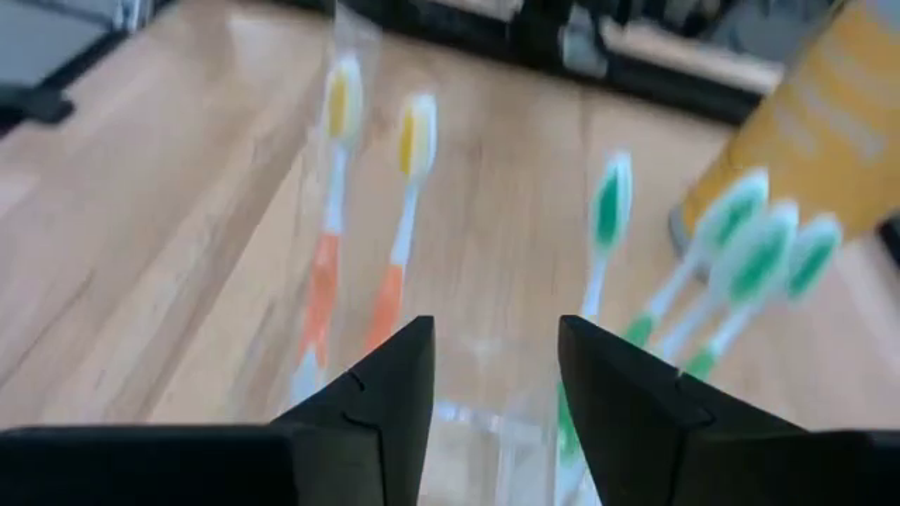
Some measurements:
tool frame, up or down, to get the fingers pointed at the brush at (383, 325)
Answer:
down
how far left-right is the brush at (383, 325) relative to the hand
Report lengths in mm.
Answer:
left: 51
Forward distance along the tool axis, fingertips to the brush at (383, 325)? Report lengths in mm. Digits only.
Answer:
146
